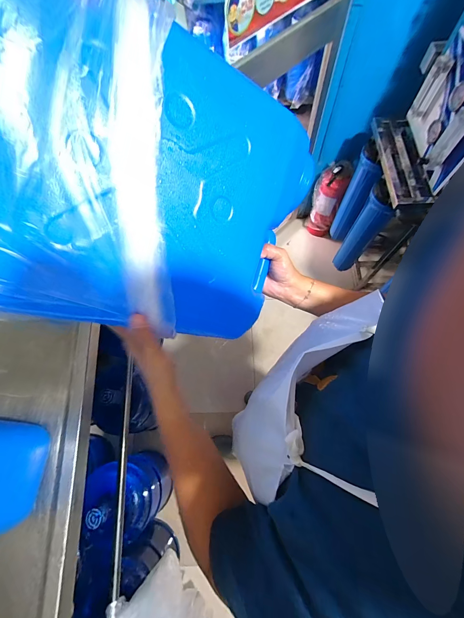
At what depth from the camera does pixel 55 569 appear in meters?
0.581

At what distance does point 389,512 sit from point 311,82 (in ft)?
7.279

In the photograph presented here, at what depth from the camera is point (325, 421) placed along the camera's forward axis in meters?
0.233

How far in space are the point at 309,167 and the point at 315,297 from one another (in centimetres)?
20.3

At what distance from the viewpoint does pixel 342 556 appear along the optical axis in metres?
0.157

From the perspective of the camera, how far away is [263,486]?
25.9cm

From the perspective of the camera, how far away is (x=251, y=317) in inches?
15.43

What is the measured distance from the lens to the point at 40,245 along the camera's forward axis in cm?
24.1

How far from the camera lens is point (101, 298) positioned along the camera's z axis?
28.1 centimetres

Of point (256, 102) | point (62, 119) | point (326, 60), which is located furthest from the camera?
point (326, 60)

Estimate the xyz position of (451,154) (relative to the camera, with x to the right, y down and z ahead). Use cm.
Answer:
(64.9, -45.5, 81.3)

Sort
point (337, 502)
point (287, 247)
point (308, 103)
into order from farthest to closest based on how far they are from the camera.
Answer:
point (308, 103) > point (287, 247) > point (337, 502)

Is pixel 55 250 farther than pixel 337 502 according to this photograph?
Yes

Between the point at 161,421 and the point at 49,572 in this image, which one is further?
the point at 49,572

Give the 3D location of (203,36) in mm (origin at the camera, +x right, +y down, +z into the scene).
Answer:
(-160, -1506, 1521)

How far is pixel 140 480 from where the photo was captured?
978 millimetres

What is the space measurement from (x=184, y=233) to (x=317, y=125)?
4.610 feet

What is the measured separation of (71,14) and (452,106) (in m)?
1.049

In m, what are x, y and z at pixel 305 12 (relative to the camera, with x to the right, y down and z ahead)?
(0.196, -0.791, 0.734)

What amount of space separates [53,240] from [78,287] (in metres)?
0.047

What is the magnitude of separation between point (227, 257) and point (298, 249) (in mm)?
1437

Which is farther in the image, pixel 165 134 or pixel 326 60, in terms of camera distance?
pixel 326 60

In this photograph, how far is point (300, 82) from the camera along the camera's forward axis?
5.633ft
